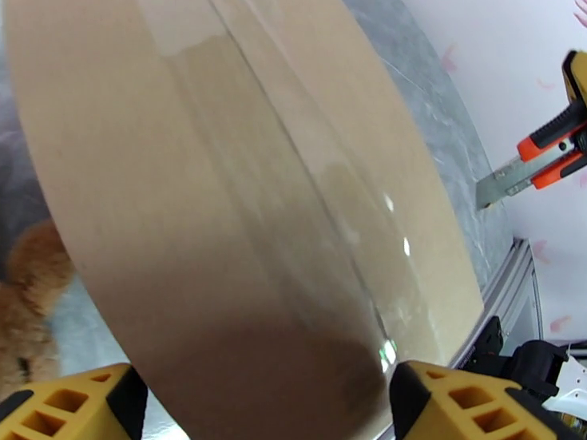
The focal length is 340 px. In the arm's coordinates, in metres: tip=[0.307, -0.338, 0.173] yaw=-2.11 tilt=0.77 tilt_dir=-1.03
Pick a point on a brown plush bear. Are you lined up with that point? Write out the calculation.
Brown plush bear: at (6, 343)
Spot straight below the gripper: (279, 381)
Offset right in the image ≈ -0.111 m
Offset up in the image ≈ -0.011 m (as if seen from straight overhead; perspective puts the point's pixel above the landing spot)
Image right, in the arm's axes = (cos(yaw), sin(yaw)) = (cos(-2.11), sin(-2.11)) = (-0.513, -0.858)
Image up, in the arm's axes = (-sin(yaw), cos(yaw)) = (0.858, -0.513)
Move = offset right × image right + offset up × image up = -0.111 × (-0.513, -0.858) + (-0.011) × (0.858, -0.513) = (0.048, 0.101) m
Target = tip + move = (0.307, -0.338) + (0.048, 0.101) = (0.355, -0.237) m
Distance to move = √(0.048² + 0.101²) = 0.112 m
Lined up (within 0.02 m)? 0.112 ≥ 0.02, so no
